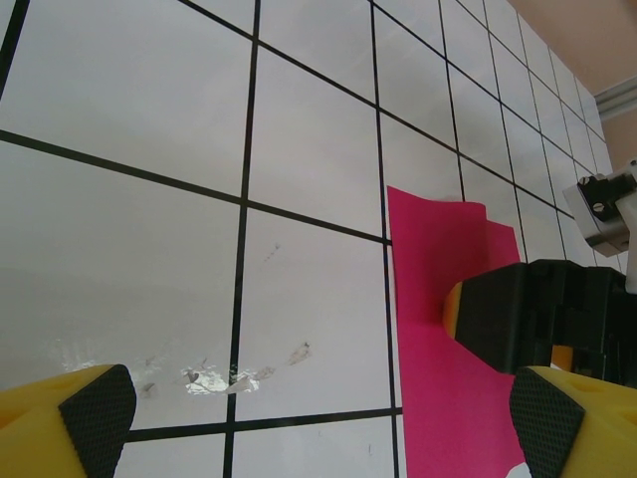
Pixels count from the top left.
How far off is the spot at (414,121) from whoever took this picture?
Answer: Estimated at 30.7 cm.
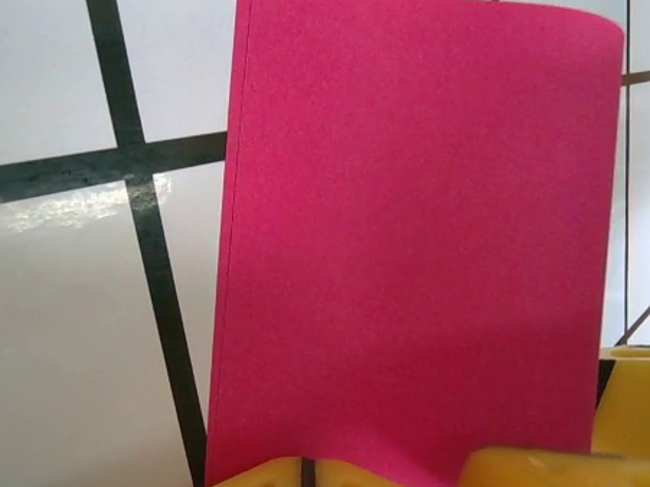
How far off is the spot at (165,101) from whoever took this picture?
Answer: Estimated at 7.5 cm.
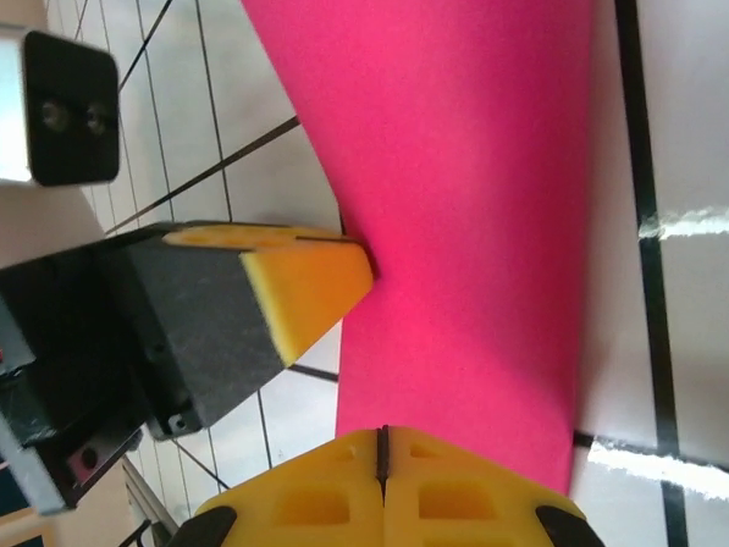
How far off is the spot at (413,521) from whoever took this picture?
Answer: Estimated at 6.0 cm.
